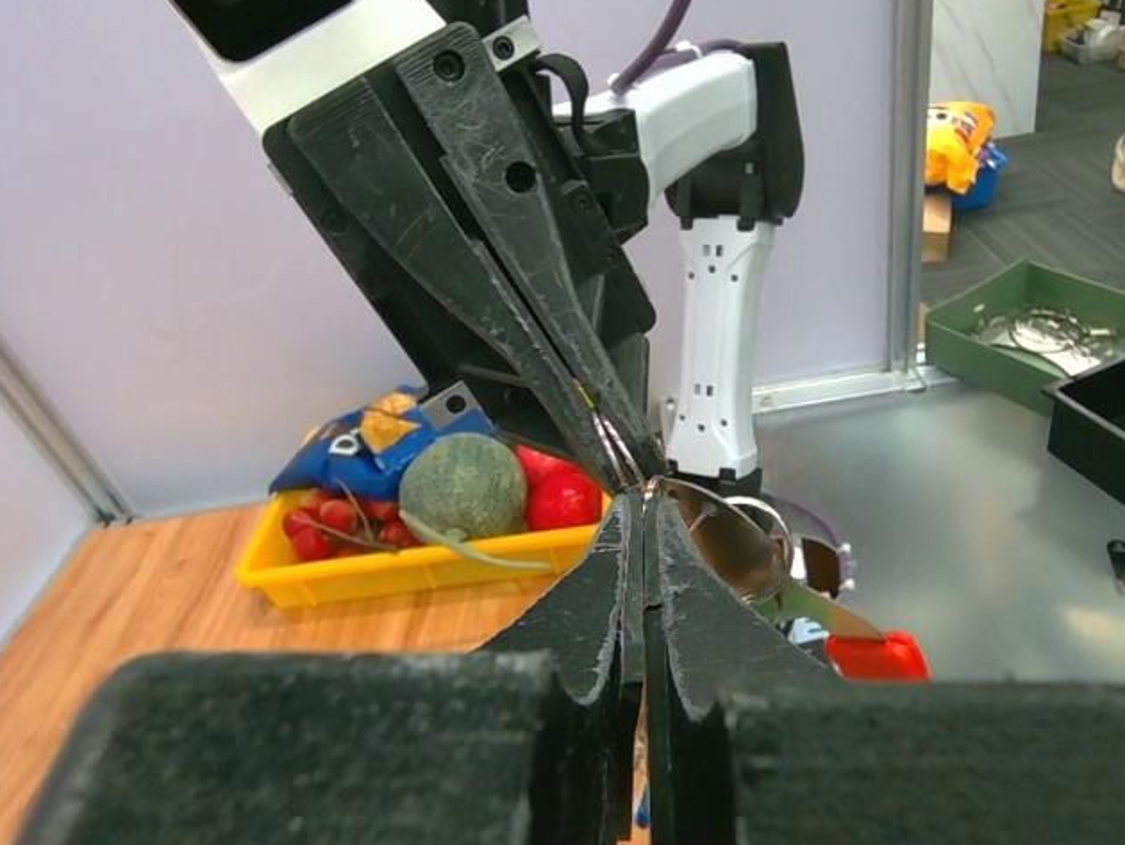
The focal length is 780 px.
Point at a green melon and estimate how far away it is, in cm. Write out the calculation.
Location: (465, 477)
Edge pixels: (400, 486), (525, 486)
Size in the image = 525 − 400 = 125 px
Physical size ≈ 11.7 cm
Depth = focal length × physical size / size in the image = 780 × 11.7 / 125 = 73.0 cm
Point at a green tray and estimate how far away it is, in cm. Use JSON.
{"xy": [1011, 372], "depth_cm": 83.0}
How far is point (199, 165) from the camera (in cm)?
76.2
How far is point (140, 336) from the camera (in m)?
0.86
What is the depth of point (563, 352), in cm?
17.6
